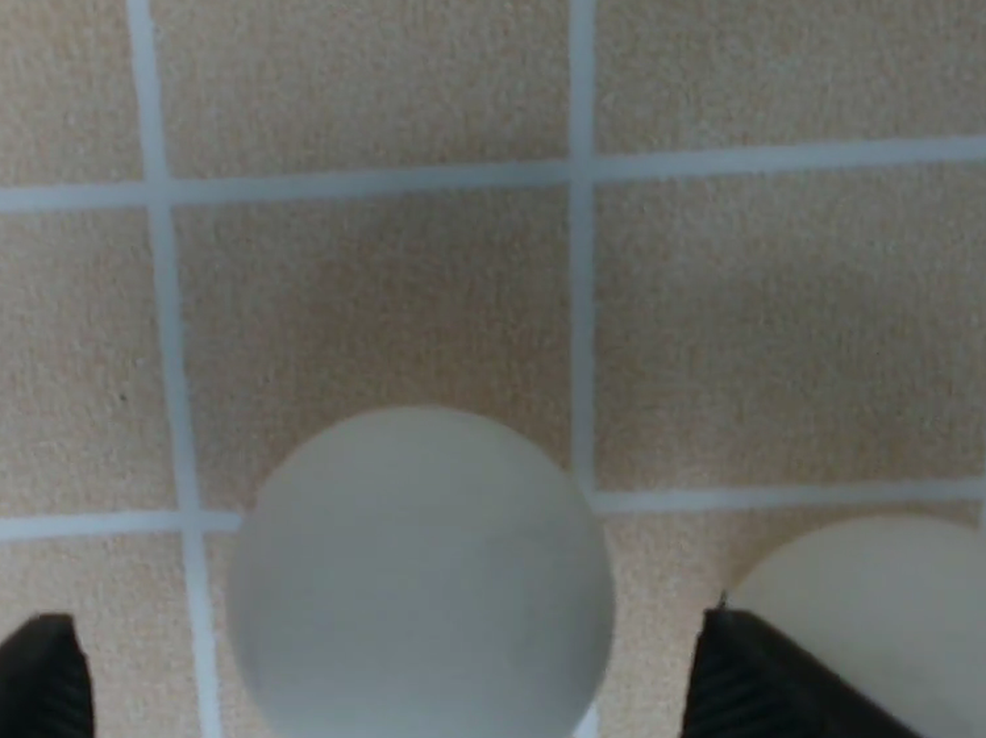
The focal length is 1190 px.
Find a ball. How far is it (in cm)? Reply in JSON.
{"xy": [423, 571], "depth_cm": 10.9}
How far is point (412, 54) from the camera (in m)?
0.130
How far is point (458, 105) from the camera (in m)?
0.131
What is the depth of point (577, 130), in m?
0.132
